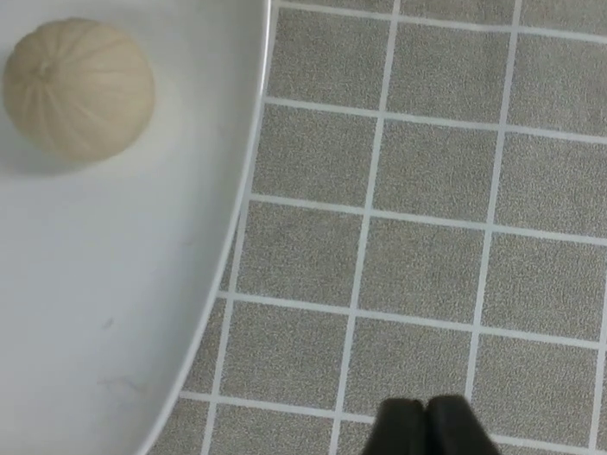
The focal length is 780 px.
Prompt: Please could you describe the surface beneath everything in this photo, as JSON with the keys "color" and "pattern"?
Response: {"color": "grey", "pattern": "white grid lines"}

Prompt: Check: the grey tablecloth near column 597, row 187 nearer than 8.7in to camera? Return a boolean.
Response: False

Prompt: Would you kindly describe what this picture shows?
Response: A round, beige, pleated bun-like object sits on a white plate at the left, on a grey surface with a white grid pattern, with the dark tips of a gripper at the bottom edge.

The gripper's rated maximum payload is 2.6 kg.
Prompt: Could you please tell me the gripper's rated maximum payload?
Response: The gripper's rated maximum payload is 2.6 kg.

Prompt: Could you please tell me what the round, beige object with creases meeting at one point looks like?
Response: It looks like a pleated steamed bun, or a model of one.

